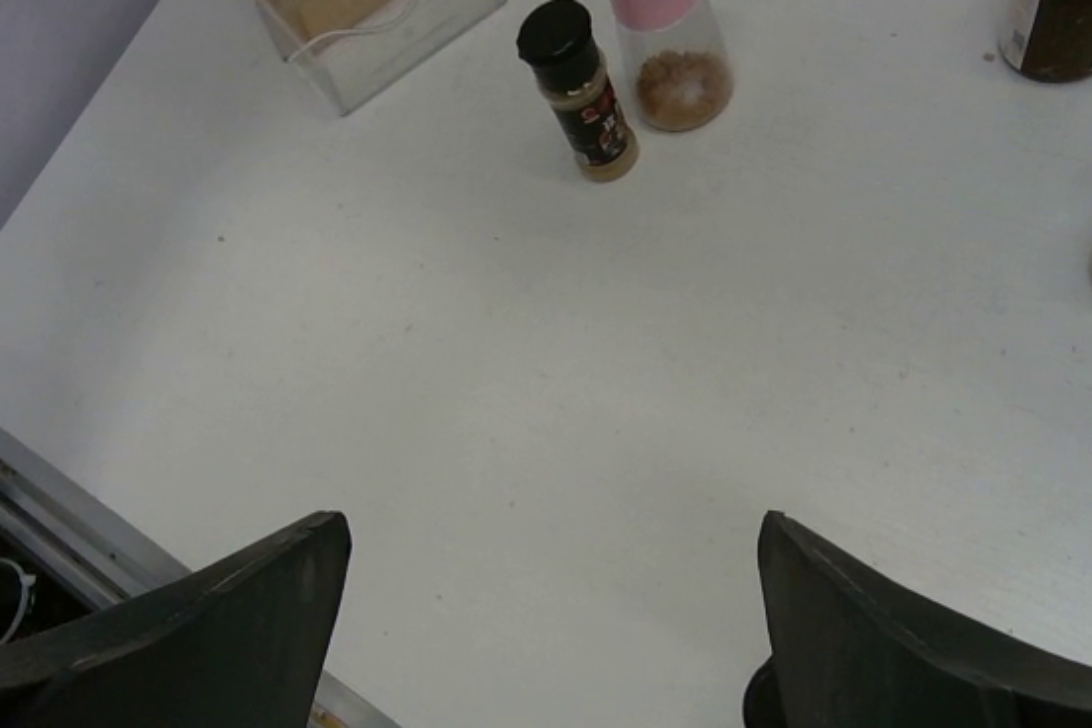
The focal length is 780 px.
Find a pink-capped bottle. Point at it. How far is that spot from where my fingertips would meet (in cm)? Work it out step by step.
Where the fingertips would meet: at (551, 529), depth ≈ 14.9 cm
Pink-capped bottle: at (677, 74), depth ≈ 44.5 cm
Forward = object depth − fingertip depth = 44.5 − 14.9 = 29.6 cm
Right of the fingertips ≈ 6.0 cm
Down from the fingertips ≈ -22.9 cm
Straight-line distance = √(forward² + right² + down²) = √(29.6² + 6.0² + (-22.9)²) = 37.9 cm
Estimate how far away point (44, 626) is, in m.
0.52
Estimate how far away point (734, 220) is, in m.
0.45
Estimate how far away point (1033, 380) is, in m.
0.37
